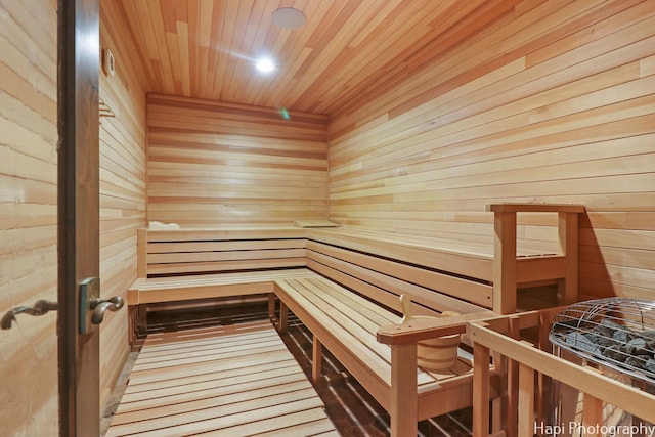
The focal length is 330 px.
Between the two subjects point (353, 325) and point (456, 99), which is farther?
point (456, 99)

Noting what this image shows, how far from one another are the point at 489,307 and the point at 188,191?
367 centimetres

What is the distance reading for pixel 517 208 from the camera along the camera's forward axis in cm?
140

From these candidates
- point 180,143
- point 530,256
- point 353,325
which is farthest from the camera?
point 180,143

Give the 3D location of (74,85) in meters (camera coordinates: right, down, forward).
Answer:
(-0.57, -0.30, 0.74)

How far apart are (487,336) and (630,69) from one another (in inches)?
55.1

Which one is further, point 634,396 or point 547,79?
point 547,79

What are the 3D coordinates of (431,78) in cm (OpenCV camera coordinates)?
(87, -118, 274)

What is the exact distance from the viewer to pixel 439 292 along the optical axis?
5.96 ft

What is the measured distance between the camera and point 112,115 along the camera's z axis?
77.9 inches

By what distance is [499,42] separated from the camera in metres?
2.14

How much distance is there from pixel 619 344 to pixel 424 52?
8.12 ft

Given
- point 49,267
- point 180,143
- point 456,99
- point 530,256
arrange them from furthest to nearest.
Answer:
point 180,143, point 456,99, point 530,256, point 49,267

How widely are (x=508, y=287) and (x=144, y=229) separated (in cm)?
327

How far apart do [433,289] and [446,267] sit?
182mm

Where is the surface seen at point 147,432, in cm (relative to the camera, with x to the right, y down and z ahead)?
(-100, 119, 181)

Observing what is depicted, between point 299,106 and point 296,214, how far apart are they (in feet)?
4.83

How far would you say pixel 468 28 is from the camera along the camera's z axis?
7.71ft

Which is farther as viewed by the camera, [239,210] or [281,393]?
[239,210]

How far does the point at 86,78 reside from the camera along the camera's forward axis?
805 millimetres

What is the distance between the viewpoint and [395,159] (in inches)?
126

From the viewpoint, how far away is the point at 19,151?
2.10 feet

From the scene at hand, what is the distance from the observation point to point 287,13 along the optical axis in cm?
234
